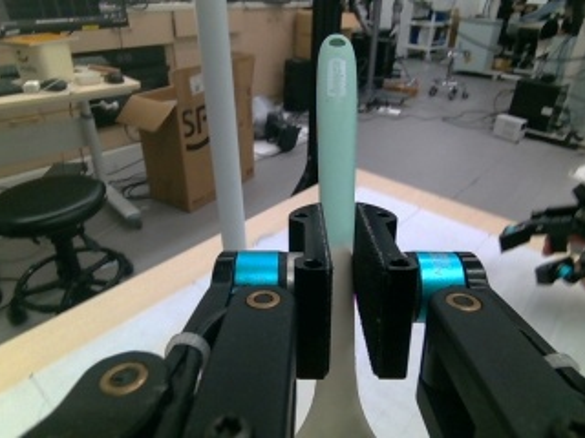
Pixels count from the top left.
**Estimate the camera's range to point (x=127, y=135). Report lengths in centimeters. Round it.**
~271 cm.

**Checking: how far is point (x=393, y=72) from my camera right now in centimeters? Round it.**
~465 cm.

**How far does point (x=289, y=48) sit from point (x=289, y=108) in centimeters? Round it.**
~60 cm.

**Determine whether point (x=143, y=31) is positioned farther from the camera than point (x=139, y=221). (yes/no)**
Yes.

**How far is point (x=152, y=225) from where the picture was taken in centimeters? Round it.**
~185 cm.

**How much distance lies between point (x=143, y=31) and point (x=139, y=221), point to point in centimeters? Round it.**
~143 cm.

